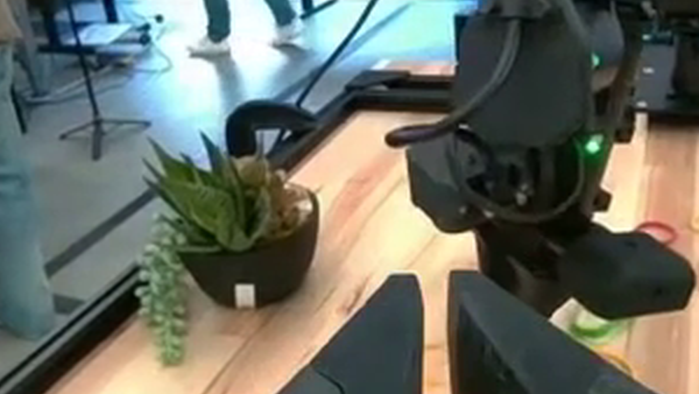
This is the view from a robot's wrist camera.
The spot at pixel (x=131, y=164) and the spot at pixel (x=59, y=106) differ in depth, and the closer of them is the spot at pixel (x=131, y=164).
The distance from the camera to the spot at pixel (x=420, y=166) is 0.41 m.
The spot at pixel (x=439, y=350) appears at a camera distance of 0.11 m.
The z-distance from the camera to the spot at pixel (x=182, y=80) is 4.27 m.
